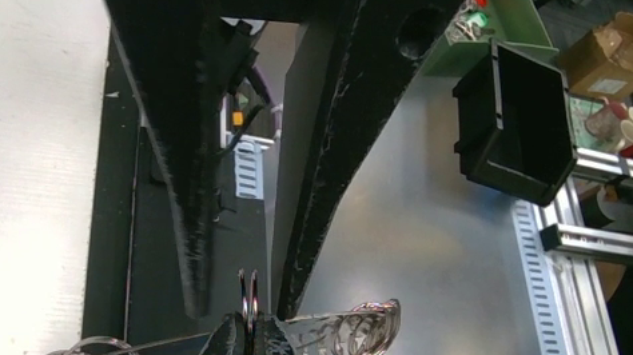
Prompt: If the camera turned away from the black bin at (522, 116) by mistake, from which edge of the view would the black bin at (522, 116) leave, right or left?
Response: right

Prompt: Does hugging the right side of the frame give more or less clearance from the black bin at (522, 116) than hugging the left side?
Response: less

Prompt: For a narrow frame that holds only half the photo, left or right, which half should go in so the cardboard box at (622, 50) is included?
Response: right

